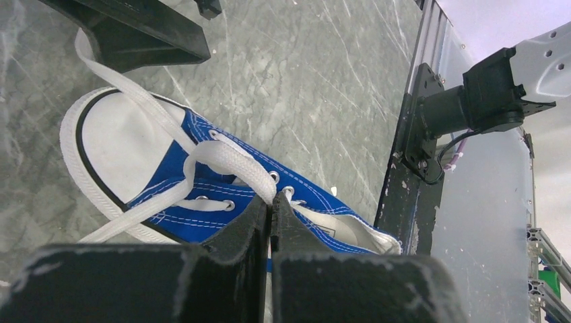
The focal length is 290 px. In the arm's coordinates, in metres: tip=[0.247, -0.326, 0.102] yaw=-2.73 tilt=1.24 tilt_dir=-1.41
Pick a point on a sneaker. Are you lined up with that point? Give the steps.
Sneaker: pixel (169, 175)
Going straight down, the gripper lands at: (228, 206)
Gap right in the image ≈ -0.039 m
Gap up in the image ≈ 0.016 m
Image right, in the arm's axes = (cos(yaw), sin(yaw)) = (cos(-2.73), sin(-2.73)) = (-0.916, -0.400)
Image up, in the arm's axes = (-sin(yaw), cos(yaw)) = (0.400, -0.916)
Move = gap right × image right + gap up × image up = -0.039 × (-0.916, -0.400) + 0.016 × (0.400, -0.916) = (0.042, 0.001) m
Target = tip + move = (0.247, -0.326) + (0.042, 0.001) = (0.289, -0.325) m
Distance to move = √(0.042² + 0.001²) = 0.042 m
Lined up (within 0.02 m)? 0.042 ≥ 0.02, so no
